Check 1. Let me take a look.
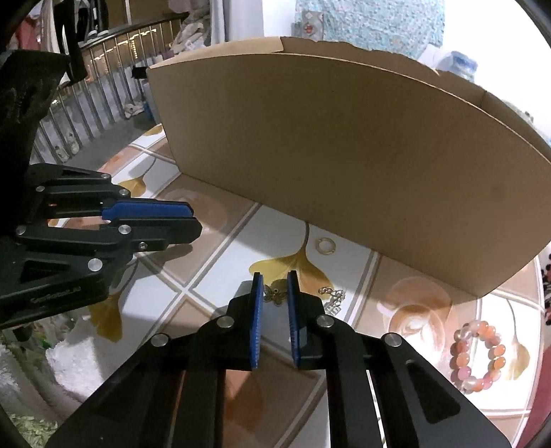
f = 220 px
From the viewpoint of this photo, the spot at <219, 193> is 18.5 cm away.
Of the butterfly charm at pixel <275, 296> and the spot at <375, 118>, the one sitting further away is the butterfly charm at pixel <275, 296>.
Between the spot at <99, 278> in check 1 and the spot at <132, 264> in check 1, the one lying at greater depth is the spot at <132, 264> in check 1.
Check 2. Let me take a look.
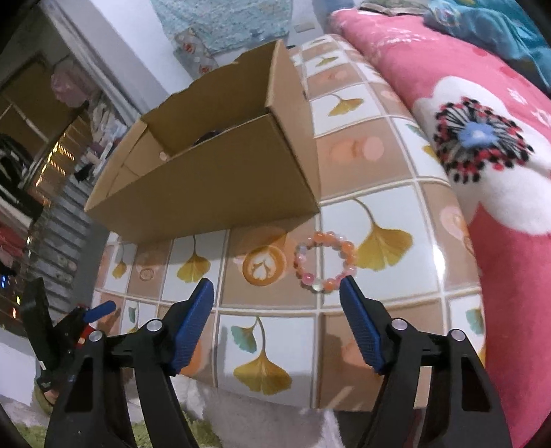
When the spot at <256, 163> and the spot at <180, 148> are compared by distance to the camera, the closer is the spot at <256, 163>.
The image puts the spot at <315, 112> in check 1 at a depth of 8.9 cm.
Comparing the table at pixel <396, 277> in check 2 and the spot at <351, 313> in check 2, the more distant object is the table at pixel <396, 277> in check 2.
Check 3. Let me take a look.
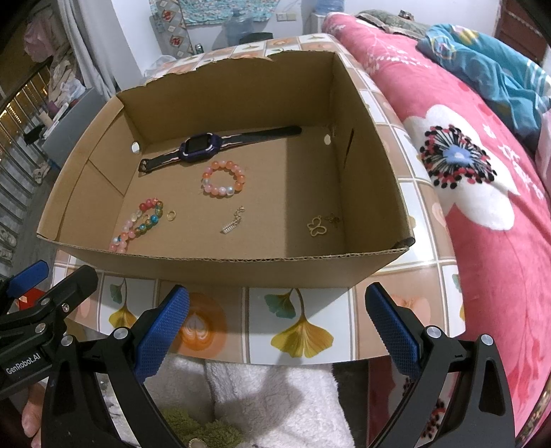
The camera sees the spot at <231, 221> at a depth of 22.5 cm.
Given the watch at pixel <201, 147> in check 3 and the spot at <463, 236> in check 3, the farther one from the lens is the watch at pixel <201, 147> in check 3.
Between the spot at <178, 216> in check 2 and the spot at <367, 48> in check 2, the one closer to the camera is the spot at <178, 216> in check 2.
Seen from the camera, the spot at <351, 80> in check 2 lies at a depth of 28.5 cm.
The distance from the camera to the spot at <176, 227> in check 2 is 24.9 cm.
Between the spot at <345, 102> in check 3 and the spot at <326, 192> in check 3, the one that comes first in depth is the spot at <345, 102> in check 3.
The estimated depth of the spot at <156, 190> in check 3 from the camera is 25.8 cm.
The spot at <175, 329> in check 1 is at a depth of 11.3 cm.
